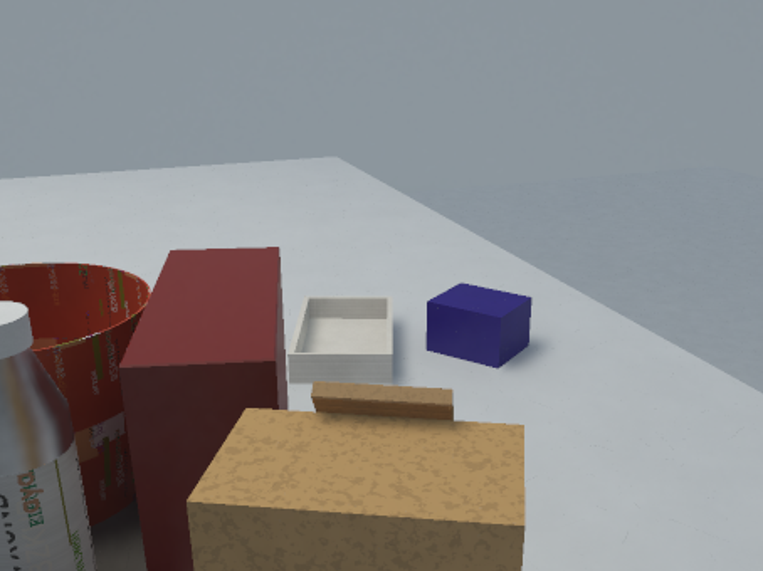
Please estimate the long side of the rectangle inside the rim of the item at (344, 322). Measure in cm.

About 11.3 centimetres

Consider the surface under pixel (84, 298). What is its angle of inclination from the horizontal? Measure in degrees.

About 87 deg

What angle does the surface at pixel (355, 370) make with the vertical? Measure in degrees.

About 0 deg

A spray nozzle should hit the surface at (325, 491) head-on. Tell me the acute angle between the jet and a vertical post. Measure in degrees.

About 0 deg

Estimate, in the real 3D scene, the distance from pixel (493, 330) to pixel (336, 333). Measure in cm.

About 13.3 centimetres

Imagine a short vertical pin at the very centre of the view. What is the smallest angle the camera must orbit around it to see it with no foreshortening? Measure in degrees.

About 19 deg

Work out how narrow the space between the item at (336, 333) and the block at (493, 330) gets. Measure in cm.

About 2.6 centimetres

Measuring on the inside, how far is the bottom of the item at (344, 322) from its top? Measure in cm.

About 1.8 centimetres

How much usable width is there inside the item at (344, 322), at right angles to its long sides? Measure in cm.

About 6.4 centimetres

